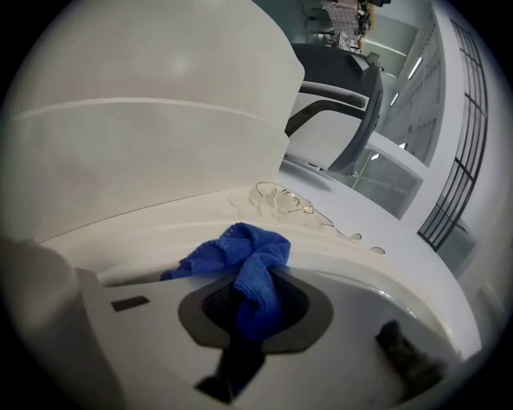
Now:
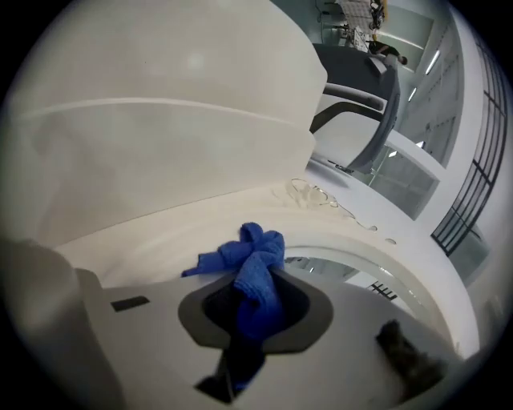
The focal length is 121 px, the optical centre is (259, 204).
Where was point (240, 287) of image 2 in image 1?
on the gripper
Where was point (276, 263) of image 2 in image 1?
on the gripper
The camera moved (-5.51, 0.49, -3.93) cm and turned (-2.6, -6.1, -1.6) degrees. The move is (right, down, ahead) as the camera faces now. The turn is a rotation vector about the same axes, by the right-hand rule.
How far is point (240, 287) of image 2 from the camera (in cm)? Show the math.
In image 1: it moves with the camera, so can't triangulate
Estimated depth ~ 7.6 cm
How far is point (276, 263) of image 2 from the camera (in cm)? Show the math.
In image 1: it moves with the camera, so can't triangulate
Estimated depth ~ 9.8 cm
